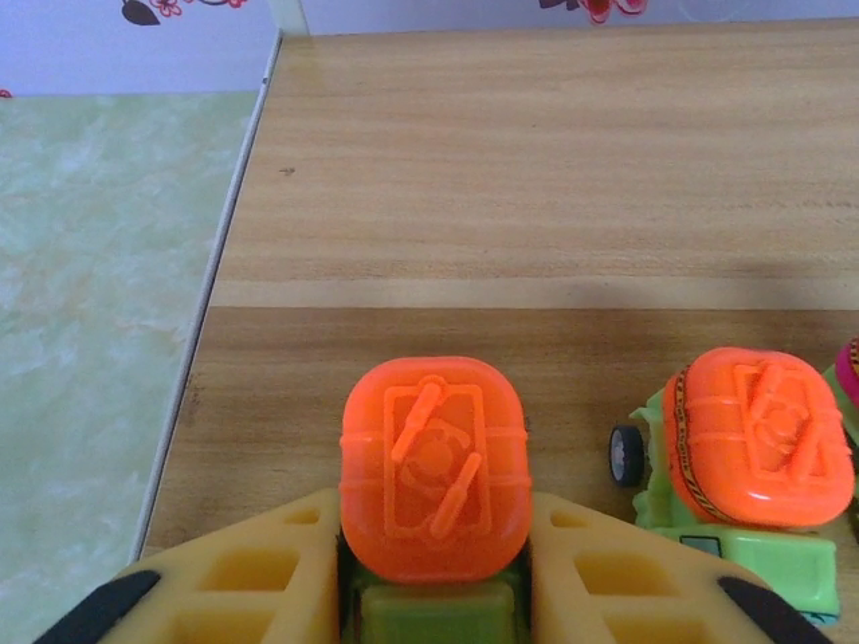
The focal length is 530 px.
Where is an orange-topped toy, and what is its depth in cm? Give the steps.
Position in the image: (434, 482)
Endpoints: (429, 359), (439, 582)
Size in pixels = √((439 − 429)² + (582 − 359)²) = 223 px
Physical size ≈ 2.7 cm
Depth = focal length × physical size / size in pixels = 530 × 2.7 / 223 = 6.4 cm
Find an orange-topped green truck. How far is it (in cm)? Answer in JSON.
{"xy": [746, 455], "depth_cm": 8.3}
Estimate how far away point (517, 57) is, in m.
0.18
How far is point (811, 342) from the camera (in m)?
0.13
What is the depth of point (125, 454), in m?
0.29
